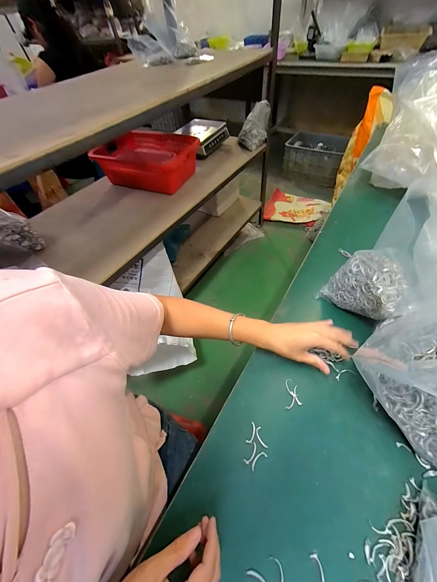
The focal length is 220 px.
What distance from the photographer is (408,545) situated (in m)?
0.27

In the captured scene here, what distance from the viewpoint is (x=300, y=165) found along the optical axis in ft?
6.51

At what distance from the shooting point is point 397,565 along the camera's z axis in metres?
0.26

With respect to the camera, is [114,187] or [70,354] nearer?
[70,354]

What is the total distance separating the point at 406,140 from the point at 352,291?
1.710ft

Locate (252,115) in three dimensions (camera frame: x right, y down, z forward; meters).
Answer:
(0.183, -0.941, 1.183)

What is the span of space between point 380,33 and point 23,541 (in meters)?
2.76

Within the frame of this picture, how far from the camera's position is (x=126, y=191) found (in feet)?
3.71

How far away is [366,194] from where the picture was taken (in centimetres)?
77.2

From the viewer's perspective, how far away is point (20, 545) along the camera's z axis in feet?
0.50

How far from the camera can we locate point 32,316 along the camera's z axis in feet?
0.56

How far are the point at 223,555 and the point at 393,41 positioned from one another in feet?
8.74

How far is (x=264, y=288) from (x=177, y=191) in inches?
31.19

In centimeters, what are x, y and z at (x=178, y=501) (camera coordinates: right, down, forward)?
(-5.4, 28.8, 30.2)

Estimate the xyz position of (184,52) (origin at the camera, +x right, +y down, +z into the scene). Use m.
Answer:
(-0.159, -1.110, 1.027)

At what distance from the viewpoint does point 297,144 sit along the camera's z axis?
6.772 ft

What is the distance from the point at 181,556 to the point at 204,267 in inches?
44.15

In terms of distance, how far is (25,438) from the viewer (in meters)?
0.16

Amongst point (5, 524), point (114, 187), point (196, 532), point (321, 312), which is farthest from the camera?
point (114, 187)

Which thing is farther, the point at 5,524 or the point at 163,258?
the point at 163,258

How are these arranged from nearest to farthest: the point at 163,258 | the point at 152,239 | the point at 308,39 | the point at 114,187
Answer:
the point at 152,239, the point at 163,258, the point at 114,187, the point at 308,39

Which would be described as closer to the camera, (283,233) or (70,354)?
(70,354)

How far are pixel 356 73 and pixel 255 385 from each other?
242.6cm
